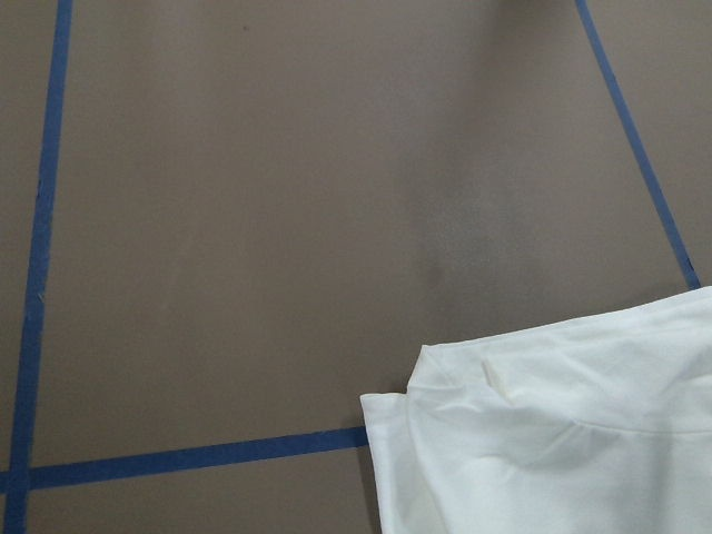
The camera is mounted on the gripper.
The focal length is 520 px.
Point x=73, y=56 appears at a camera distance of 339 millimeters.
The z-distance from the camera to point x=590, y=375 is 302 millimeters.
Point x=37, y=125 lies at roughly 316 millimeters from the camera.
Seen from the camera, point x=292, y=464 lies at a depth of 264 millimeters.
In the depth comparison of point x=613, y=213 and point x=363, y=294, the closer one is point x=363, y=294.
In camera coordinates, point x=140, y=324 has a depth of 279 millimeters.
